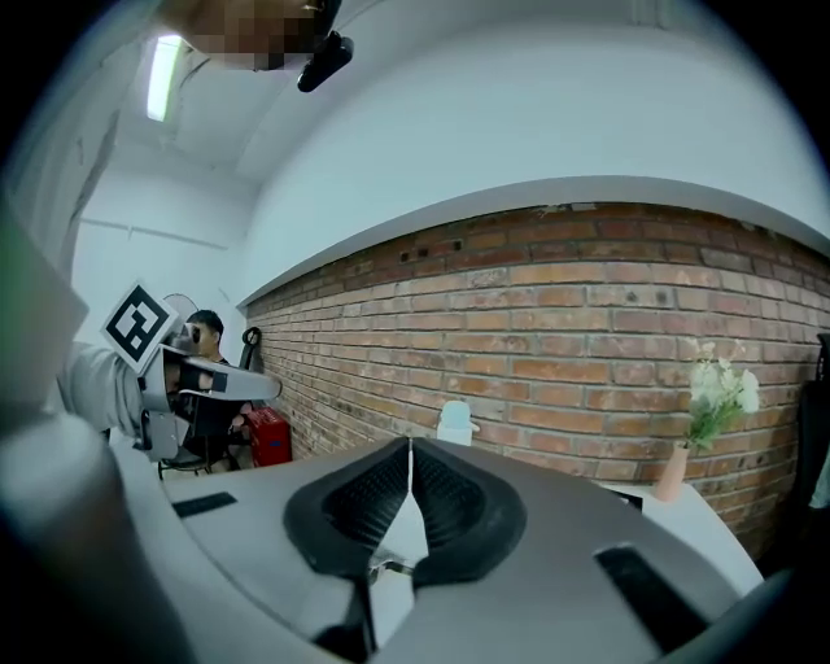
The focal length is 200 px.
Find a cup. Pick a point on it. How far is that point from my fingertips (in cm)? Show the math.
Where the fingertips would meet: pixel (401, 426), depth ~ 10.7 cm
Cup: pixel (455, 423), depth ~ 41.5 cm
Ahead = object depth - fingertip depth = 41.5 - 10.7 = 30.8 cm
Right of the fingertips ~ 10.1 cm
Down from the fingertips ~ 14.9 cm
Distance = sqrt(ahead**2 + right**2 + down**2) = sqrt(30.8**2 + 10.1**2 + 14.9**2) = 35.7 cm
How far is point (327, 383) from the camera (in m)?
0.859
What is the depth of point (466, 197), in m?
0.409
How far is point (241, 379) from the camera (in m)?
0.160
